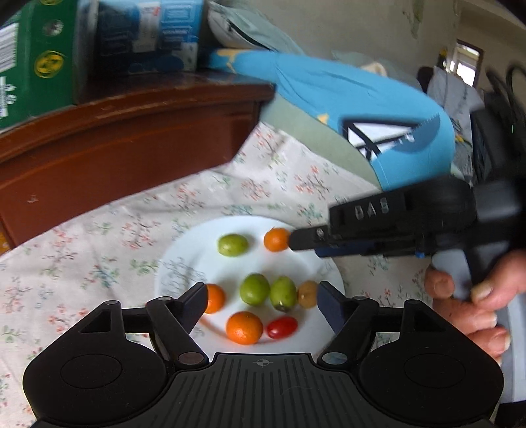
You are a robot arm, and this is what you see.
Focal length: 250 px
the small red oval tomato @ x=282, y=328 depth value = 21.8 centimeters
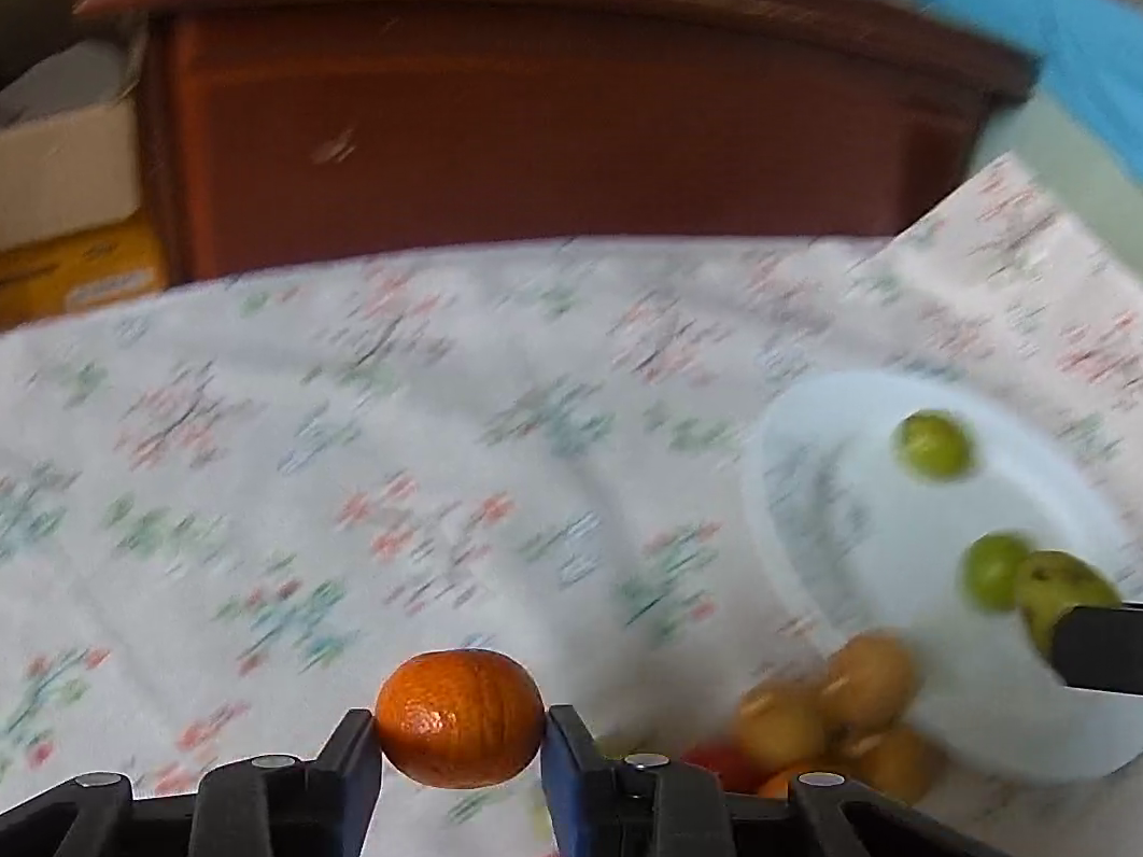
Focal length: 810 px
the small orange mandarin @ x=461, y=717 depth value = 14.2 centimeters
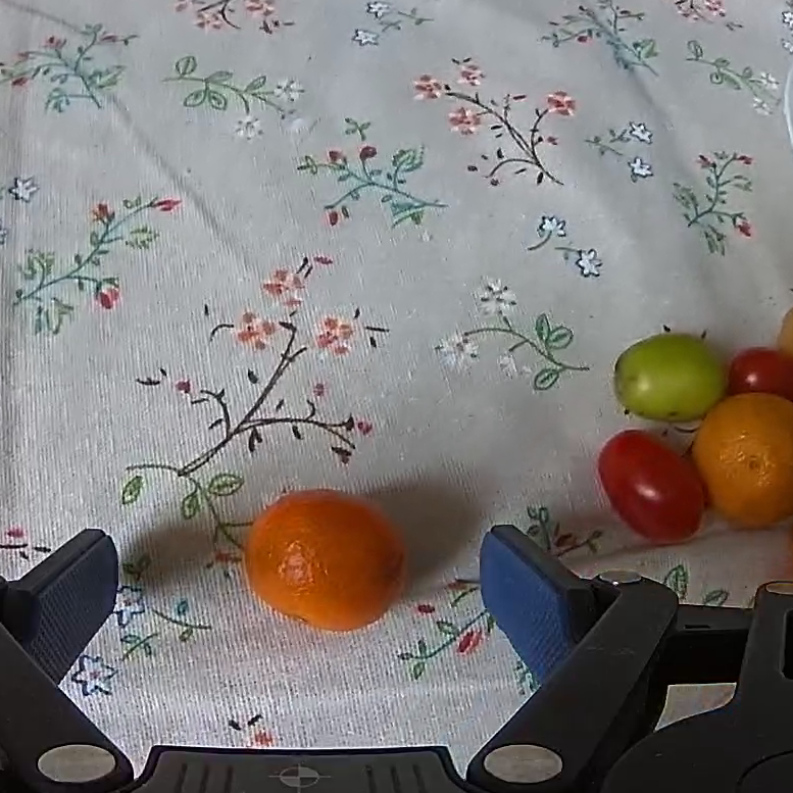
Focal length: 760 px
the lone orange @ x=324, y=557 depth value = 14.5 centimeters
